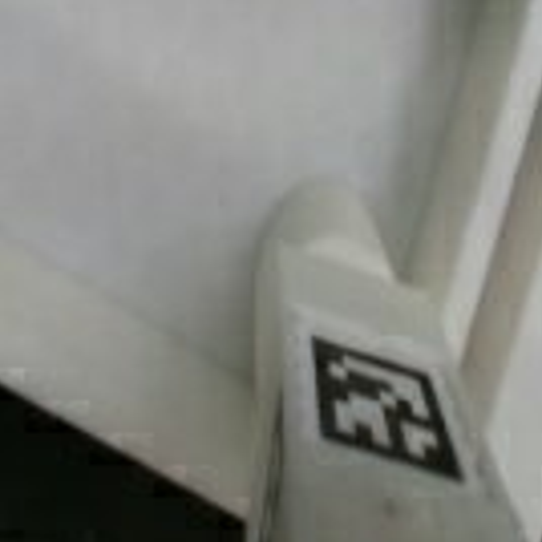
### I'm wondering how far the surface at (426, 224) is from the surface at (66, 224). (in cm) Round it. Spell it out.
Eight centimetres

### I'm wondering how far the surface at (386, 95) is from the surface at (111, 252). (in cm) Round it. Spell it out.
Seven centimetres

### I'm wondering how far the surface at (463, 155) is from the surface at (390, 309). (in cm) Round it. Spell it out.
Four centimetres

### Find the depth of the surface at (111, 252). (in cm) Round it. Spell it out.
Fifteen centimetres

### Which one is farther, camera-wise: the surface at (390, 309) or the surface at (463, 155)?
The surface at (463, 155)

